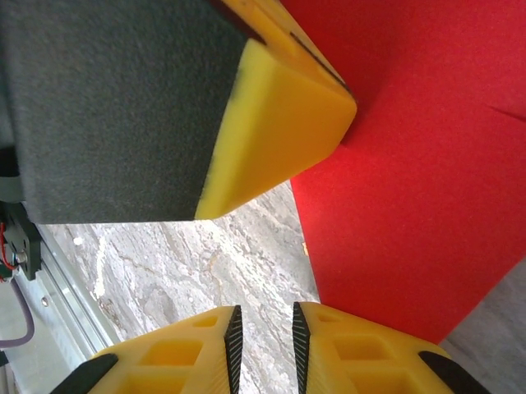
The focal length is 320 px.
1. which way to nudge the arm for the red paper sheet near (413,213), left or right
Right for the red paper sheet near (413,213).
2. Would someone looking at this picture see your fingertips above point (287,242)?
No.
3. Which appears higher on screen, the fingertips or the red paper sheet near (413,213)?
The red paper sheet near (413,213) is higher in the frame.
